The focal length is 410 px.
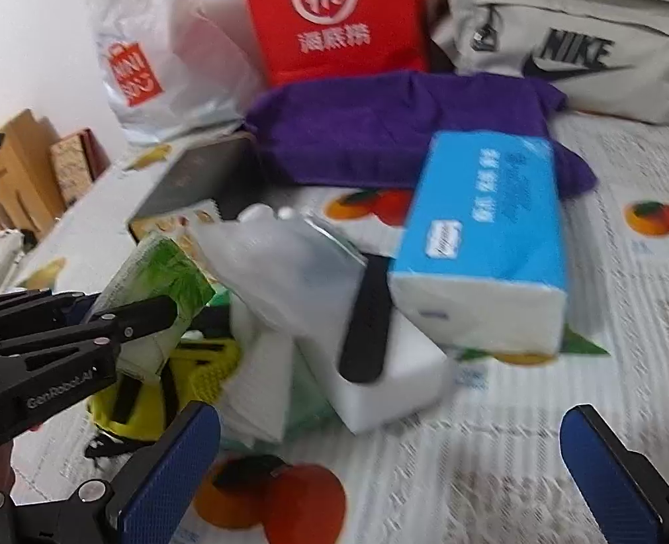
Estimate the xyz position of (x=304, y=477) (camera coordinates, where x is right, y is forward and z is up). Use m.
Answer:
(-0.017, 0.184, -0.101)

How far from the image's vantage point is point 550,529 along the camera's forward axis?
0.437ft

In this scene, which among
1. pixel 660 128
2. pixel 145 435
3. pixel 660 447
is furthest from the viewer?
pixel 660 128

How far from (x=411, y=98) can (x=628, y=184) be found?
267 mm

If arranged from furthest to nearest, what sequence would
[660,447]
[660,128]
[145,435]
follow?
[660,128] > [145,435] > [660,447]

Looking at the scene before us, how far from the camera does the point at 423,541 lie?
14.7cm

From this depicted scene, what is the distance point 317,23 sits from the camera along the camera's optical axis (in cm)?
47.5

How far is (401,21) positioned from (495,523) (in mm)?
528

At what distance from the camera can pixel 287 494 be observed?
7.03 inches

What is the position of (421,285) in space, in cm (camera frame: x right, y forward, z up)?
(4.2, 19.3, -0.6)

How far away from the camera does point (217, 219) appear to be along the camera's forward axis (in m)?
0.282

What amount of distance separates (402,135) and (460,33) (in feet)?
0.620

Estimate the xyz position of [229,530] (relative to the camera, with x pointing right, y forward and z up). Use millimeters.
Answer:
(-57, 170, -127)

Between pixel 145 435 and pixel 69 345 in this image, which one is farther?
pixel 145 435

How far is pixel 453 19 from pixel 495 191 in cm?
36.0

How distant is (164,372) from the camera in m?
0.217

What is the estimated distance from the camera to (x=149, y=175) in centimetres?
50.9

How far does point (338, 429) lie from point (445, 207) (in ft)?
0.435

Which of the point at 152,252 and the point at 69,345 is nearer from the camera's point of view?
the point at 69,345

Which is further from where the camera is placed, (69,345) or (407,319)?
(407,319)

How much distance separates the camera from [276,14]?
0.477 meters

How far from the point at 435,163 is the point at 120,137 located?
2.748 ft

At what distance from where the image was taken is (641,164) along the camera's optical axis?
307mm
